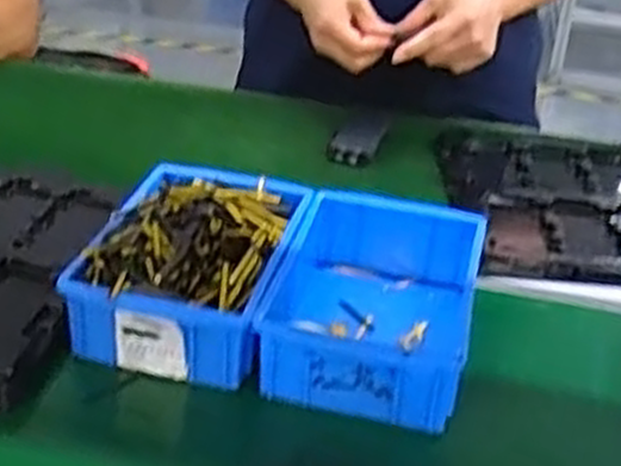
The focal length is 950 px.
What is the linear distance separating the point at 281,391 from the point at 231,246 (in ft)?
0.354

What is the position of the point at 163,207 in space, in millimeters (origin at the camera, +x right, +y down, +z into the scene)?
(-109, -18, 706)

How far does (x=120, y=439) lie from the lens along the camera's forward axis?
26.67 inches

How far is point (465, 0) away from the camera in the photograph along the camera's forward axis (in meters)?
0.971

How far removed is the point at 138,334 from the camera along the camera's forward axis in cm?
63.6

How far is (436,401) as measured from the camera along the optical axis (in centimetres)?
61.0

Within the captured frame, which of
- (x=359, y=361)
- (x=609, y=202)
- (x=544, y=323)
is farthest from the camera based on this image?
(x=609, y=202)

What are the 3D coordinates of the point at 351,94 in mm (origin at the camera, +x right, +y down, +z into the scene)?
(47, -162, 1116)

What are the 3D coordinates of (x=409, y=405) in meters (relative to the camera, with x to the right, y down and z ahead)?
(0.062, 0.108, 0.615)

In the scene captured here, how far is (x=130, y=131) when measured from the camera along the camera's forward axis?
39.50 inches

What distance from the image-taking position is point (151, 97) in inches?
41.23

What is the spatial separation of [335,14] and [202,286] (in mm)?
421

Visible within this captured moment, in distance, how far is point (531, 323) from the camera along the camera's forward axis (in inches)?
29.71

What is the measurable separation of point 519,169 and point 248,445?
454 millimetres

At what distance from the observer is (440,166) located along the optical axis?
3.205ft

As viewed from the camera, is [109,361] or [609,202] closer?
[109,361]

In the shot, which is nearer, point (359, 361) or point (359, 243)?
point (359, 361)

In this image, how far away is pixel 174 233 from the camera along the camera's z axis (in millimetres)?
671

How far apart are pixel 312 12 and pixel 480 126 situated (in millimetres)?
225

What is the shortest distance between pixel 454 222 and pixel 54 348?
32.4 centimetres

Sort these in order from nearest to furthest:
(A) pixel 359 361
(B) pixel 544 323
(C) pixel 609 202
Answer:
(A) pixel 359 361
(B) pixel 544 323
(C) pixel 609 202

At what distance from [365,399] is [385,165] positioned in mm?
389

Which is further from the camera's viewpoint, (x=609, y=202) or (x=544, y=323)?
(x=609, y=202)
